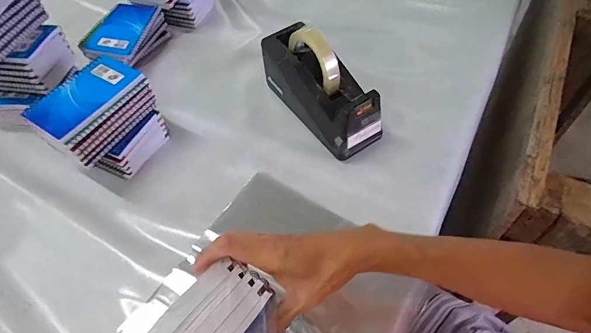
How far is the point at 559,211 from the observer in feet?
1.661

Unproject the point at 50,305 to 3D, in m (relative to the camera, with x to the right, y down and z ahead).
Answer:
(-0.269, 0.153, 0.413)

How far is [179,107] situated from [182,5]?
0.744ft

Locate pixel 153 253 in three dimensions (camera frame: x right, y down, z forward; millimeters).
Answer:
(-174, 106, 461)

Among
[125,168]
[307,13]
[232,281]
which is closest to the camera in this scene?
[232,281]

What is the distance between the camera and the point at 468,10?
2.275ft

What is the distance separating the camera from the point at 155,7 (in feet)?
2.261

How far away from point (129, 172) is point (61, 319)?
197mm

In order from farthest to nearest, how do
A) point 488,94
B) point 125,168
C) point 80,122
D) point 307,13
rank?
point 307,13, point 488,94, point 125,168, point 80,122

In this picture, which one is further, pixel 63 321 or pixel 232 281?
pixel 63 321

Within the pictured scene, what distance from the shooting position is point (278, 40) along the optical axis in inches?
21.72

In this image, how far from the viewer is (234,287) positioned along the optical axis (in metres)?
0.307

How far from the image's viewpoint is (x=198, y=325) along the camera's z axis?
0.291m

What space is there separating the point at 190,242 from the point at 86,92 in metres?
0.233

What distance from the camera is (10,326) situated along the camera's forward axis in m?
0.433

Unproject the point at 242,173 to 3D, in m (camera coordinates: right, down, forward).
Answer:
(-0.074, 0.009, 0.529)

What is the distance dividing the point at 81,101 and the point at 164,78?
0.187 meters

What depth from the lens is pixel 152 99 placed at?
51.7 cm

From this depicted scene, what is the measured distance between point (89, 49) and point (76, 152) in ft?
0.862

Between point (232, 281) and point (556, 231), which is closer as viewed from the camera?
point (232, 281)

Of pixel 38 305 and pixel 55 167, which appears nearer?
pixel 38 305

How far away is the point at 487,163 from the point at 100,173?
0.812 m

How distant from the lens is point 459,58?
67.1cm
